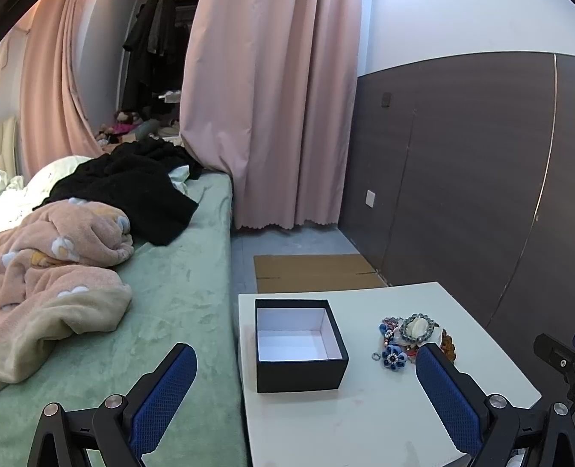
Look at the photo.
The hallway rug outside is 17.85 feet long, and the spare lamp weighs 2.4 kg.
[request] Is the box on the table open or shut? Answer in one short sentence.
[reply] The box is open.
[request] Could you figure out which of the white table near (345, 432) and the open black box near (297, 347) is farther away?
[reply] the open black box
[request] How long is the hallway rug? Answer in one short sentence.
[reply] The hallway rug is 17.85 feet long.
[request] Is the point at (382, 158) less than 40 inches away from where the picture was taken? Return a boolean.
[reply] false
[request] Estimate depth: the green bed near (173, 295). Roughly is fine. Spell it out.
[reply] seventeen inches
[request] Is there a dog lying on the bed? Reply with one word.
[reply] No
[request] how far away is the point at (467, 127) from the camera in this shot
Roughly is fine. Spell it out.
[reply] twenty-nine inches
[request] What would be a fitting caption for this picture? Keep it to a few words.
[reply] Robot gripper facing a bedside table
